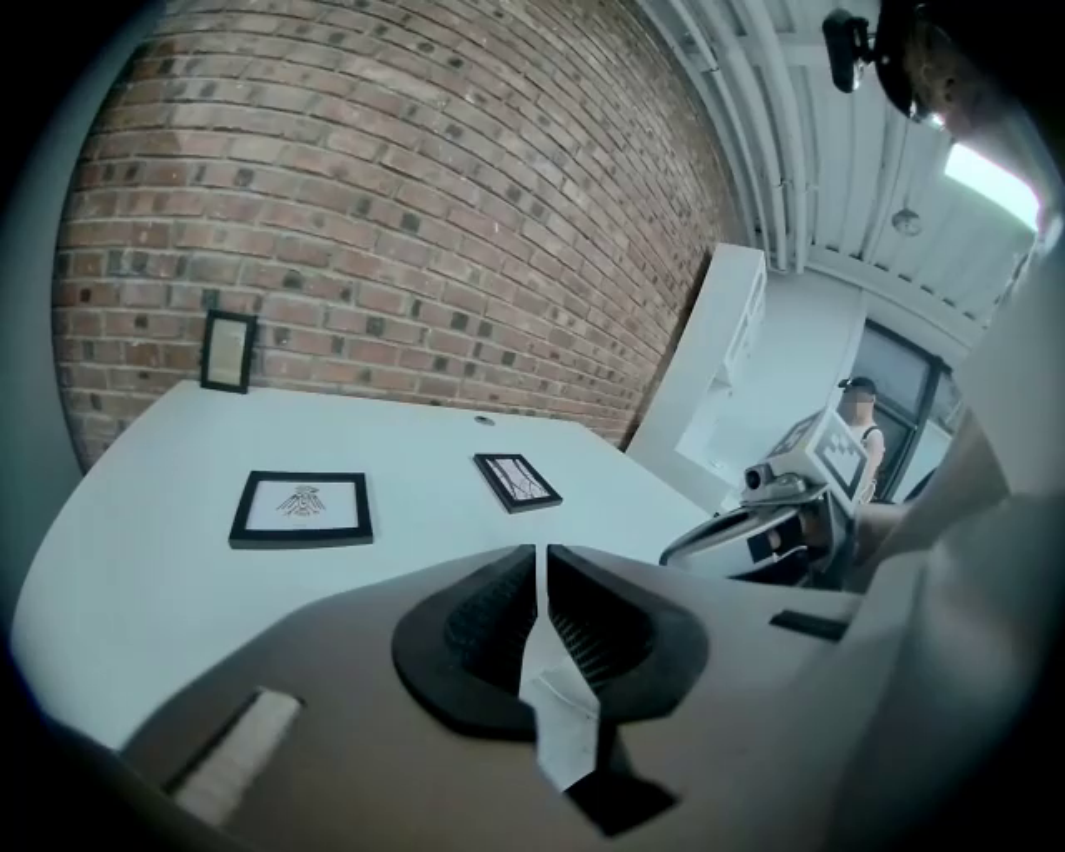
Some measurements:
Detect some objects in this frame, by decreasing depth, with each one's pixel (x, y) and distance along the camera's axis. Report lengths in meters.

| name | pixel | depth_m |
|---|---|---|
| white cabinet | [719, 336] | 1.051 |
| black picture frame | [481, 461] | 0.460 |

